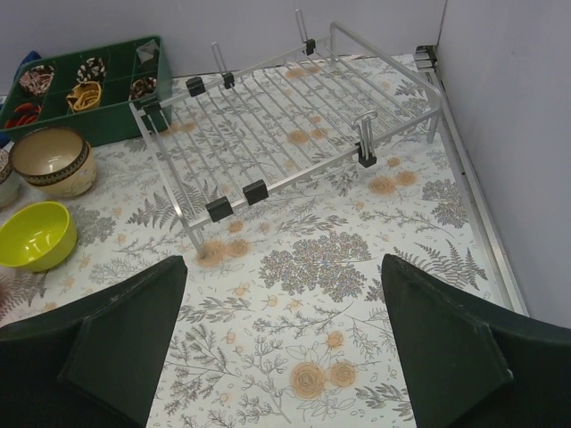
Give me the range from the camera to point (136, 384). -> It's about 10.1 centimeters away.
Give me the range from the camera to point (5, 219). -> It's about 60.0 centimeters away.
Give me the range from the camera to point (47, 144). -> It's about 58.6 centimeters away.
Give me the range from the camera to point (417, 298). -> It's about 10.8 centimeters away.
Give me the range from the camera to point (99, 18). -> It's about 72.2 centimeters away.
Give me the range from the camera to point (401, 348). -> It's about 12.3 centimeters away.
